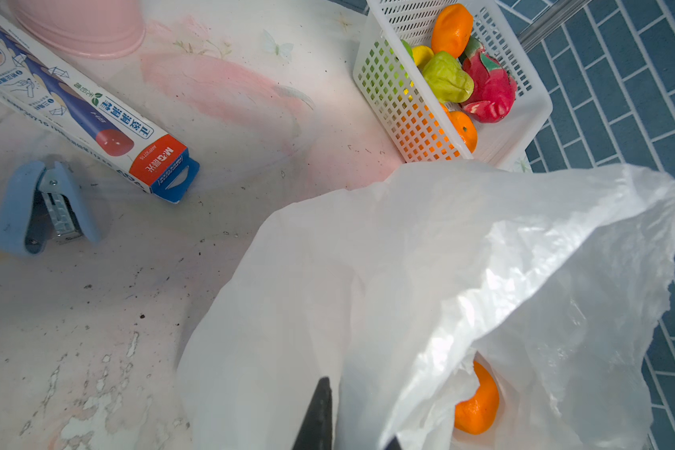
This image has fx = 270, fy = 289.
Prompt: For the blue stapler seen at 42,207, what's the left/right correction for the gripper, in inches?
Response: Should be 8.6 inches left.

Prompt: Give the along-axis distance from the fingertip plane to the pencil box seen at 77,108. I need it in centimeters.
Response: 16.9 centimeters along the approach axis.

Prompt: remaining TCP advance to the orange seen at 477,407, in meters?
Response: Around 0.102 meters to go.

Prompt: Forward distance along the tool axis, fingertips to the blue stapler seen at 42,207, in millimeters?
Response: 116 millimeters from the fingertips.

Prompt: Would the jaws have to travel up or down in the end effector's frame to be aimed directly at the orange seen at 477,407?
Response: The gripper should go down.

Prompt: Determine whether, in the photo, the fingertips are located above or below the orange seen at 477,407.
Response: The fingertips appear above the orange seen at 477,407 in the photo.

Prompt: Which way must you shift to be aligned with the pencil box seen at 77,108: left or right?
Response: For the pencil box seen at 77,108, it's left.

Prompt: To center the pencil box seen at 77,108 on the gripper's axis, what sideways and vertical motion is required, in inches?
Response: Move 8.4 inches left and 2.8 inches up.

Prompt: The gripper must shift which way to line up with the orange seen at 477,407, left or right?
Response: Right, no doubt.

